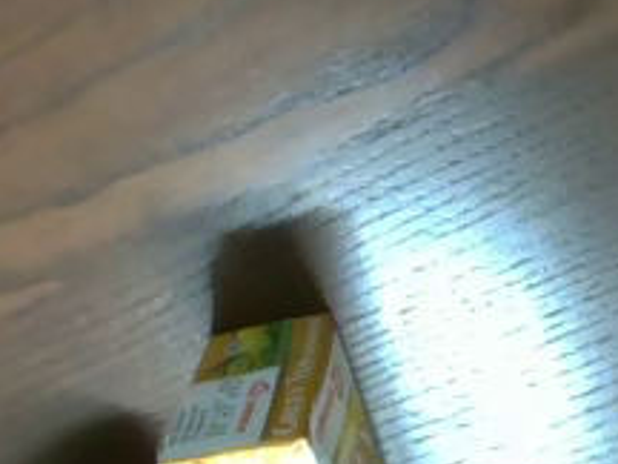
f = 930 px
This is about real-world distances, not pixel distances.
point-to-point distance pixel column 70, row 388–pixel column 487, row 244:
13 cm
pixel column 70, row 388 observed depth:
29 cm
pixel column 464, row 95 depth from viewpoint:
23 cm
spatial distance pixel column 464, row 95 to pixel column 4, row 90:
12 cm
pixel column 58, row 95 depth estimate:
25 cm
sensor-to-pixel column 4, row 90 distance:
25 cm
